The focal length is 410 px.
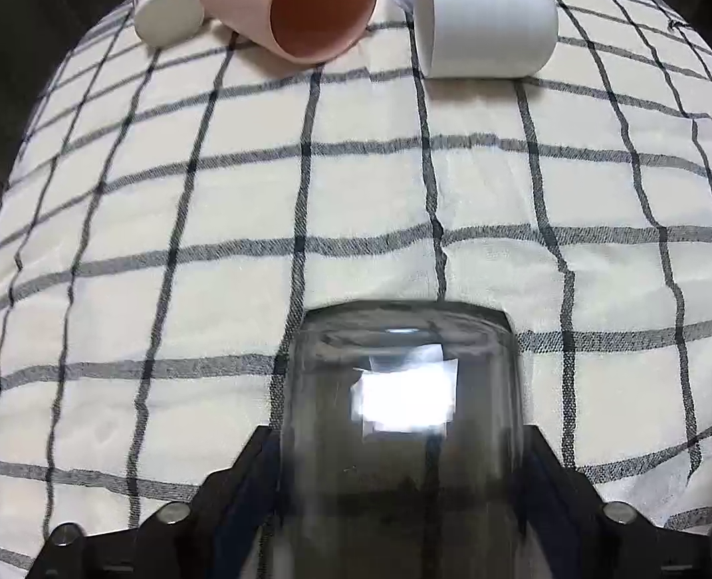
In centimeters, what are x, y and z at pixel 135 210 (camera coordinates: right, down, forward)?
(-11.5, -4.3, 18.8)

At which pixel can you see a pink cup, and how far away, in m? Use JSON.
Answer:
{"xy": [302, 3], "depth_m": 0.208}

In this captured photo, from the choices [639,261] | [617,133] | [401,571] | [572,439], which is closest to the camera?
[401,571]

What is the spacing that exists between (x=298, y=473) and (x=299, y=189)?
0.128 m

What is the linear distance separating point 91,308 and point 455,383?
17.4cm

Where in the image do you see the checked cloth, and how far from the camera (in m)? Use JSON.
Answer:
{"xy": [534, 223], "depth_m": 0.164}

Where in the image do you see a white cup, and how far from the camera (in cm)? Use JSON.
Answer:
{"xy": [481, 20], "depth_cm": 15.0}

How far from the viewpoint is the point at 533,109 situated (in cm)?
19.0

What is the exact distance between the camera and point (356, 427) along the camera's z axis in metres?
0.092

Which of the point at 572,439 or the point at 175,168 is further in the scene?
the point at 175,168

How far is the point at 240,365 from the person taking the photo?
154 millimetres

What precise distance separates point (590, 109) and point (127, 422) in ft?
0.925

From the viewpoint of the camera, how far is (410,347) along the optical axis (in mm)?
98

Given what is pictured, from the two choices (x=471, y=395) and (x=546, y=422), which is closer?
(x=471, y=395)

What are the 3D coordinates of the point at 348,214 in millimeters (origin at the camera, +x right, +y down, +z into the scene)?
(-3, -32, 174)

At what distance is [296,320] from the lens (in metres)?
0.158

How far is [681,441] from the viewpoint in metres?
0.120

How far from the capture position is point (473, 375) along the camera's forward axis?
9.4 centimetres

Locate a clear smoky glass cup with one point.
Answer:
(401, 475)

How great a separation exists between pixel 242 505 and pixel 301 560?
23 mm

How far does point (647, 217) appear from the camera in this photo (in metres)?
0.160
